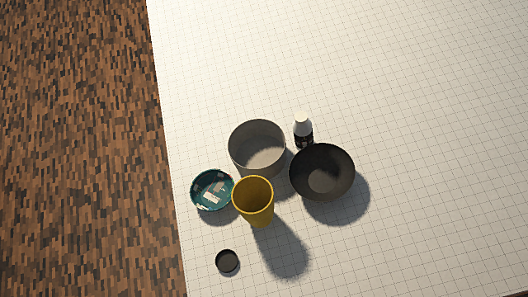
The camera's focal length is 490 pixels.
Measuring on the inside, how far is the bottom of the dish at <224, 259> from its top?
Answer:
0.8 cm
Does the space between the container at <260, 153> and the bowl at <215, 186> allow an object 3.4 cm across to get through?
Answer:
No
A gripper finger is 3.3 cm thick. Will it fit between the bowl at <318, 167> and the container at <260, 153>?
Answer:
No
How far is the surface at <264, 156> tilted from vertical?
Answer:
90 degrees
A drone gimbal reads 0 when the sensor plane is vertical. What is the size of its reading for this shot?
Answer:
59 degrees
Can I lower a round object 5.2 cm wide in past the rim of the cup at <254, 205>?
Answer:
Yes
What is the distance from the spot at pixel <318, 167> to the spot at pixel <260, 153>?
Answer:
14.5 cm
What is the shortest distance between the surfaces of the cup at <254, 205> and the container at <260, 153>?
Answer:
4.3 cm
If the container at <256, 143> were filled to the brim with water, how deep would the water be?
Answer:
6.6 cm
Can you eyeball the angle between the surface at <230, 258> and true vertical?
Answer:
89 degrees
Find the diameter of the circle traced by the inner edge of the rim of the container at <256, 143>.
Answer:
13.3 cm
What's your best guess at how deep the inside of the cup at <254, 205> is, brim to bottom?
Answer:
11.6 cm
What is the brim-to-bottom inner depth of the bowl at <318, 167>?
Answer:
4.5 cm
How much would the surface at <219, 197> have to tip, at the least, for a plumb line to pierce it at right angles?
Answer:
0 degrees
